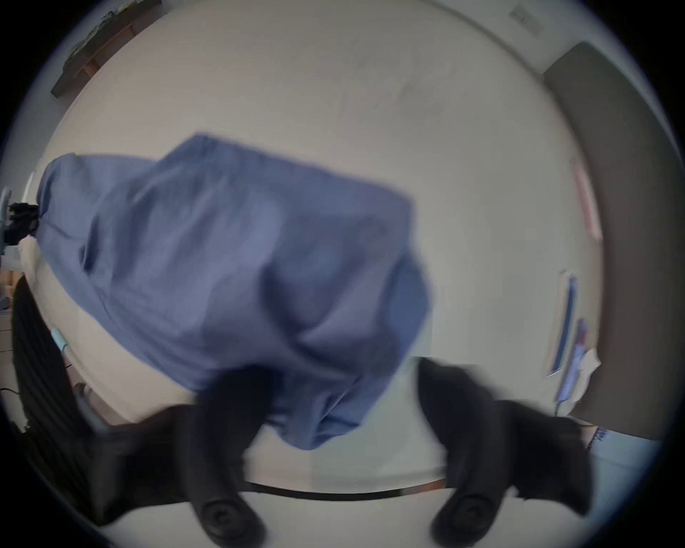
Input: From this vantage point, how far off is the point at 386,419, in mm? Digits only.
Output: 127
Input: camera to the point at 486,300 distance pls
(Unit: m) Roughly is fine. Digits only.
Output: 0.14
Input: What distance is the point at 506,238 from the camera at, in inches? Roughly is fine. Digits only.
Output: 6
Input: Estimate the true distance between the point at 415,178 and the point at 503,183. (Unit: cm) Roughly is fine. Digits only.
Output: 11
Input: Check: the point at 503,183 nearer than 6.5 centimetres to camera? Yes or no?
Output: no
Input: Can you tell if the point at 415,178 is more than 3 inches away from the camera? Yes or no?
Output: yes
